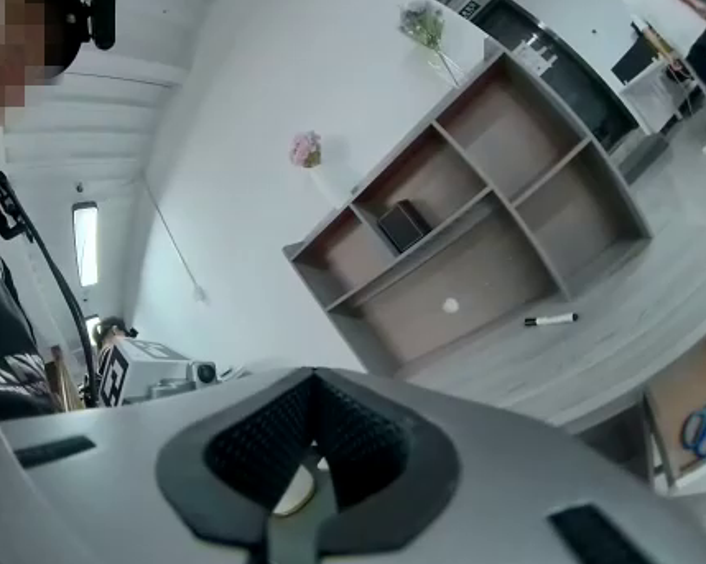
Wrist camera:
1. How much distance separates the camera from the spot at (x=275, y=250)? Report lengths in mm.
1055 mm from the camera.
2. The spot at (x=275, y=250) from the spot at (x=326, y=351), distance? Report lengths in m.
~0.505 m
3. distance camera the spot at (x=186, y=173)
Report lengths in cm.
The depth is 120.1 cm.
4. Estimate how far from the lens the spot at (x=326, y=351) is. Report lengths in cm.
110.8 cm.
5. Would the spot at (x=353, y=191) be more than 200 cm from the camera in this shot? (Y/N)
N
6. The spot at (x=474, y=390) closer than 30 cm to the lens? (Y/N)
N
